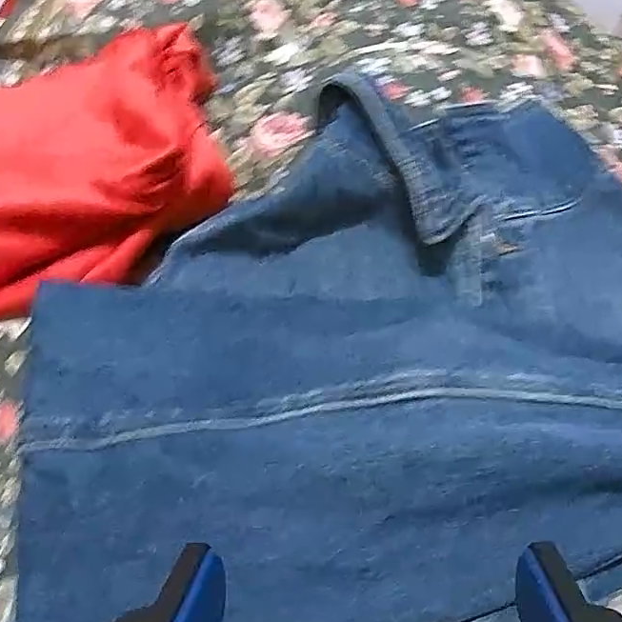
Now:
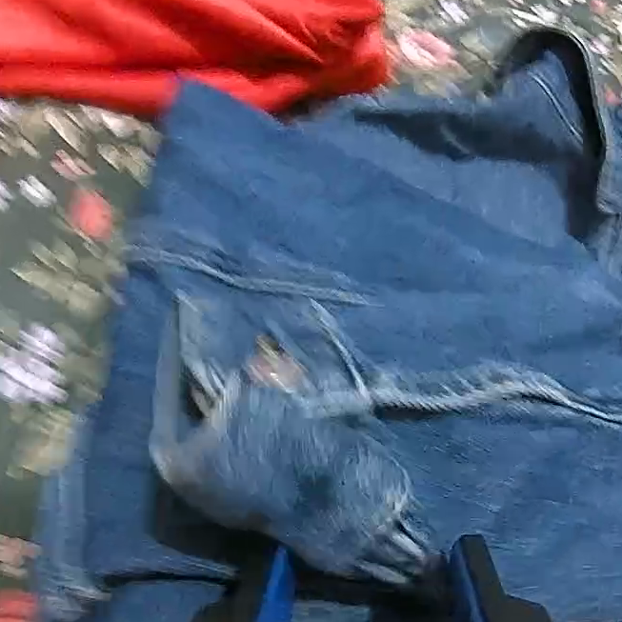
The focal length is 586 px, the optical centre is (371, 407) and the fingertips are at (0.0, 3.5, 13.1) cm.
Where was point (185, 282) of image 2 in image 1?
[55, 461]
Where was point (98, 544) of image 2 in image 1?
out of view
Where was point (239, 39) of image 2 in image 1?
[82, 221]
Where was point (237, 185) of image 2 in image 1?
[89, 362]
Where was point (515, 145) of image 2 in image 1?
[335, 213]
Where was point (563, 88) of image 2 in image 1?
[356, 139]
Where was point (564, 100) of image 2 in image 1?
[361, 150]
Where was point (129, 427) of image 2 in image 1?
[29, 586]
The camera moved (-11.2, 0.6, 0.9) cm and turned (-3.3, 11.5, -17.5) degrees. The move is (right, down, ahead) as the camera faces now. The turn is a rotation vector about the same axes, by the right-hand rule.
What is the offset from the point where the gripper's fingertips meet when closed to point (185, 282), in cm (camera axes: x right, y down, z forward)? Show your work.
In image 1: (55, 461)
Lens distortion: too large to triangulate
Depth: about 17.9 cm
Right of the camera: about -6.0 cm
Down from the camera: about -4.0 cm
From the fingertips = (right, down, depth) - fingertips = (-6.0, -4.0, 17.9) - (0.0, 3.5, 13.1) = (-6.0, -7.5, 4.8) cm
Between the fingers? no
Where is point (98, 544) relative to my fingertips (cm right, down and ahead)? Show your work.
In image 1: out of view, so can't triangulate
Depth: about 13.5 cm
Right of the camera: about -7.0 cm
Down from the camera: about 3.5 cm
From the fingertips = (right, down, depth) - fingertips = (-7.0, 3.5, 13.5) - (0.0, 3.5, 13.1) = (-7.0, 0.0, 0.4) cm
Between the fingers? no
